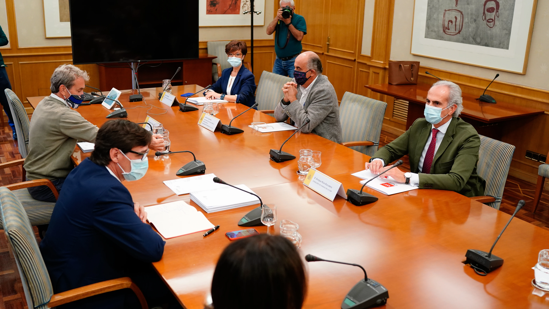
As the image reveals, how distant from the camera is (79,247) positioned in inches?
68.2

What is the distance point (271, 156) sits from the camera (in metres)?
2.84

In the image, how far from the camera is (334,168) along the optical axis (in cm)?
272

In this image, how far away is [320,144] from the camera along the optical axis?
10.5 feet

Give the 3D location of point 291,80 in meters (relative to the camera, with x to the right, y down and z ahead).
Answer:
(0.16, -0.70, 4.40)

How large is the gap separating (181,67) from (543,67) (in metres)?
4.80

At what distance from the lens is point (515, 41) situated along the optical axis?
4418 millimetres

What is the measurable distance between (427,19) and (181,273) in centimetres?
472

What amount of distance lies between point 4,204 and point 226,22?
6.26 metres

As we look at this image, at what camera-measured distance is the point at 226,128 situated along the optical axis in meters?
3.36

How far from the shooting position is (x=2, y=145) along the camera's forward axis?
17.2ft

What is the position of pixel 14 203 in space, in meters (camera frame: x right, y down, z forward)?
(-0.99, 0.19, 1.77)

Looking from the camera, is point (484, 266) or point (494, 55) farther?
point (494, 55)

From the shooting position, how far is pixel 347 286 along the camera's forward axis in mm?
1546

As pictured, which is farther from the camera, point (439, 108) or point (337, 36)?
point (337, 36)

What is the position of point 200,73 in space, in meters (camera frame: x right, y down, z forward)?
(-1.15, -1.25, 7.15)

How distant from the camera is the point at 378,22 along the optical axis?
5922 millimetres

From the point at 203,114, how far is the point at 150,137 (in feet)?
5.56

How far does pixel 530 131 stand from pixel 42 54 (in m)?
5.97

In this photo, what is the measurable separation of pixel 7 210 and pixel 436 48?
15.8 ft

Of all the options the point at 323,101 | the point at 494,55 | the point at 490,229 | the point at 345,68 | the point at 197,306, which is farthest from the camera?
the point at 345,68

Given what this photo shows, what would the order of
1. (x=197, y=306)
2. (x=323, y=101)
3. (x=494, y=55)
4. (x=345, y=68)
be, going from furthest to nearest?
(x=345, y=68) → (x=494, y=55) → (x=323, y=101) → (x=197, y=306)
